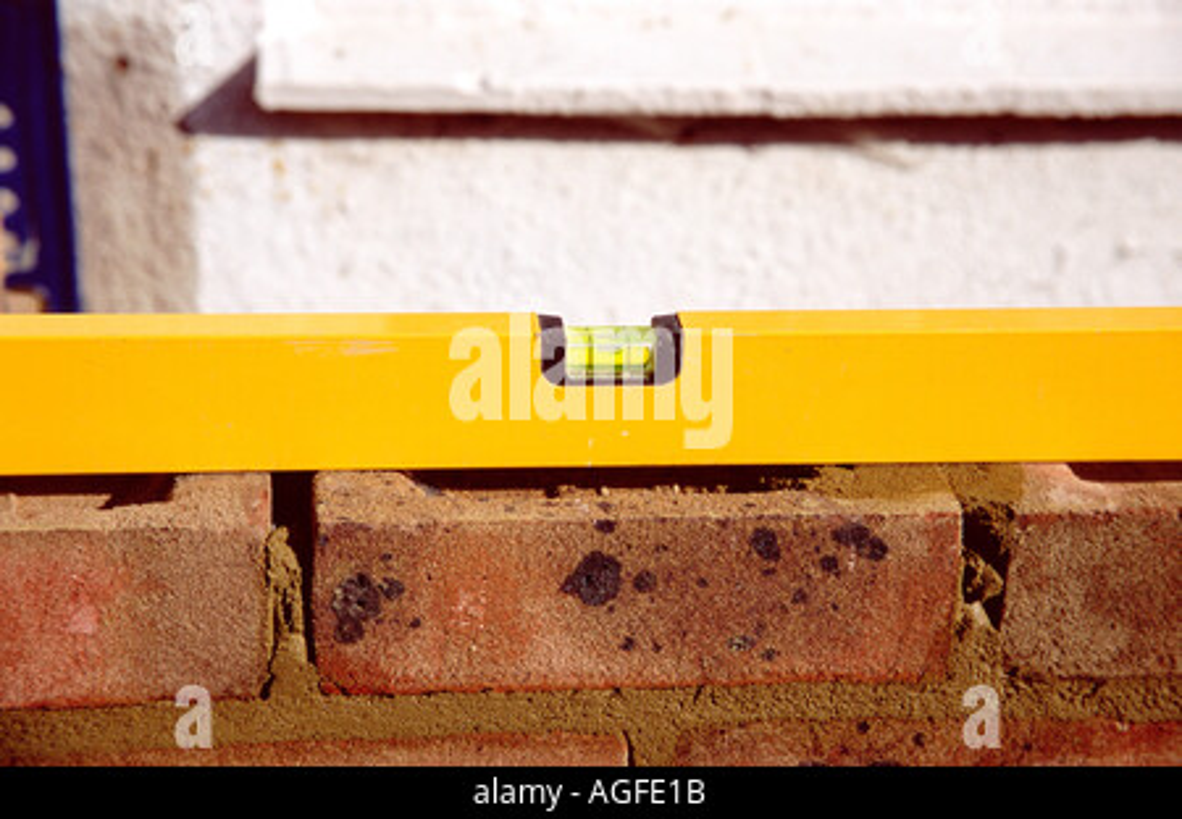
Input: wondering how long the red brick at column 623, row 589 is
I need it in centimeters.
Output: 21.5 centimeters or so.
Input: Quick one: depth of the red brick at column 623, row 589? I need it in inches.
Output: I'd say 20.6 inches.
